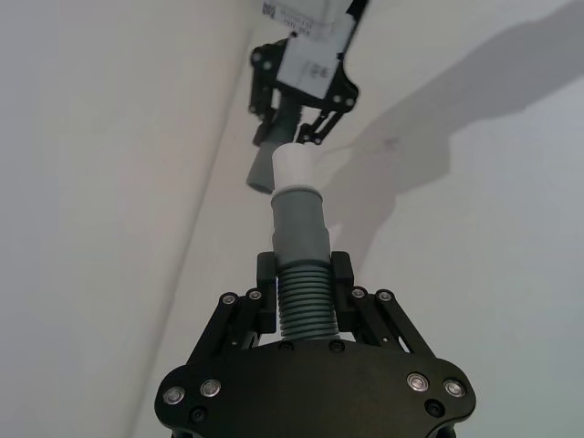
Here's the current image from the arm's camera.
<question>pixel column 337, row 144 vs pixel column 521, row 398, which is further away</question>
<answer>pixel column 337, row 144</answer>
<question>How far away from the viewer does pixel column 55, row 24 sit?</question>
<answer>roughly 38.8 centimeters</answer>
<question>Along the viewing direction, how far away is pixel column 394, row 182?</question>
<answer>roughly 34.4 centimeters</answer>
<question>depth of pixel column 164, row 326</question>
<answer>roughly 47.4 centimeters</answer>
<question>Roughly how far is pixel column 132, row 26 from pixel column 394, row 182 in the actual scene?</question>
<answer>roughly 38.8 centimeters</answer>
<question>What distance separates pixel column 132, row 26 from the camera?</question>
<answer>roughly 45.8 centimeters</answer>
